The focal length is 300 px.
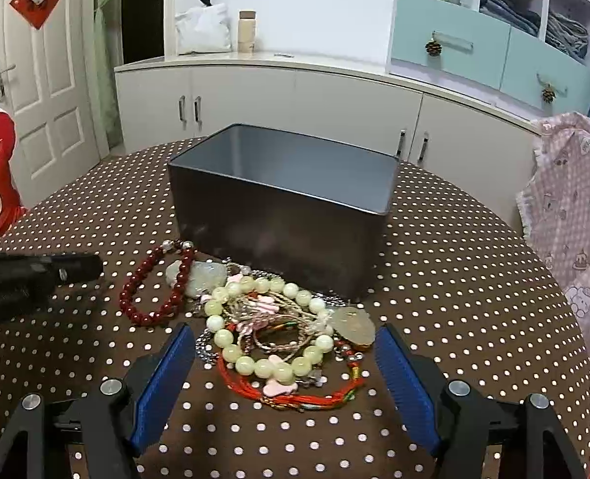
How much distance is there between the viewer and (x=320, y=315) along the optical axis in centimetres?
15.9

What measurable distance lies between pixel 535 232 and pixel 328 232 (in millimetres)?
906

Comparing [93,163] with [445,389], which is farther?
[93,163]

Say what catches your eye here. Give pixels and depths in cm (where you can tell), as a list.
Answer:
- tangled bracelets [270, 337]
- box [284, 204]: 16.1 cm

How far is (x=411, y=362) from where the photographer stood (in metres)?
0.084

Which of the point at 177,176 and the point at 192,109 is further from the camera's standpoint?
the point at 192,109

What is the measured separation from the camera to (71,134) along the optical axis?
59.78 inches

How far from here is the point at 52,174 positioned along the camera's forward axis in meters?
1.414

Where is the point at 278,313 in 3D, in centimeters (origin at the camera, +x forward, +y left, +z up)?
(16.6, 0.9, -4.1)

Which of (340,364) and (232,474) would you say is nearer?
(232,474)

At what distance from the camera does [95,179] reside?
29.3 centimetres

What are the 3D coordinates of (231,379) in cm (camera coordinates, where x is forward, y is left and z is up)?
(13.8, 3.1, -7.0)

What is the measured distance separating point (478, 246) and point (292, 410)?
8.66 inches

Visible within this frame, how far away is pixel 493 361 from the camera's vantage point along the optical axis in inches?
5.95

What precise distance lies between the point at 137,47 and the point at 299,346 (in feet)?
7.844

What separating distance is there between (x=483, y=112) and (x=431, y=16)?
0.318 metres

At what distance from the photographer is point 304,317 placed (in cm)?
16.1

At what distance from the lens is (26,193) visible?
48.13 inches
